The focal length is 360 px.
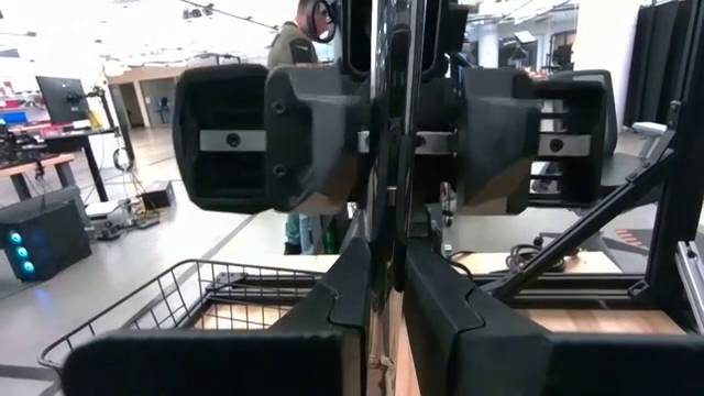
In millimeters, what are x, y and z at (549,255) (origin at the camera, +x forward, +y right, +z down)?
(543, 299, 84)

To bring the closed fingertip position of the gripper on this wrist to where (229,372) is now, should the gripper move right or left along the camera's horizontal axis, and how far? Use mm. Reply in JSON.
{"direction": "left", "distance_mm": 22}

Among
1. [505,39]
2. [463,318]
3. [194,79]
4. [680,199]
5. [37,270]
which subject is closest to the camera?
[463,318]

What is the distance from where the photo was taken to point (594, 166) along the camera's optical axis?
16.5 cm

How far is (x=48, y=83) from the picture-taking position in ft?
10.387

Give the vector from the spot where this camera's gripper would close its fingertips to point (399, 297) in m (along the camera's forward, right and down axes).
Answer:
(0.002, 0.004, 0.011)

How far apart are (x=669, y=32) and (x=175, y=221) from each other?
618.9 cm

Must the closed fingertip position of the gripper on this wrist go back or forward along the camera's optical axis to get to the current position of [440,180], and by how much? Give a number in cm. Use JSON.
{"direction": "forward", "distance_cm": 6.6}

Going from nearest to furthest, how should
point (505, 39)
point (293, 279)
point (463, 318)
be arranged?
point (463, 318)
point (293, 279)
point (505, 39)

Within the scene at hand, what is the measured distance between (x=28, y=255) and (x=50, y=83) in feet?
5.258

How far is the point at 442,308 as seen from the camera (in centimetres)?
6.9

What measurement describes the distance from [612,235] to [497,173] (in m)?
3.005

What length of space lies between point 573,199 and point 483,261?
22.69 inches

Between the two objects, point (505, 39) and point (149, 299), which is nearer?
point (149, 299)

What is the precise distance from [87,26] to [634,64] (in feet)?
23.121

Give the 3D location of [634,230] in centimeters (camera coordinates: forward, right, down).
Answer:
(256.3, 203.5, 21.4)

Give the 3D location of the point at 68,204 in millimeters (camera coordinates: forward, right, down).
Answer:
(2908, -2360, 25)

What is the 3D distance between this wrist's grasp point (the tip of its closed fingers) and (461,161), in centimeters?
6.8

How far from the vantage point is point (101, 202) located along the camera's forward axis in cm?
375.2

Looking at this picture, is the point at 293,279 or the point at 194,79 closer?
the point at 194,79

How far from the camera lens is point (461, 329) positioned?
0.200 feet

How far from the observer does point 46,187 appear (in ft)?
11.109

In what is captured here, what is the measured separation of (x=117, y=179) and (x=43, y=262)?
1639mm

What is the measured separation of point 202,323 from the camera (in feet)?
2.028

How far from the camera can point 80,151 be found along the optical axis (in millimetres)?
3600

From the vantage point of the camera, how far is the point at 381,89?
105 mm

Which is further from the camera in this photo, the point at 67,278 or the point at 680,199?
the point at 67,278
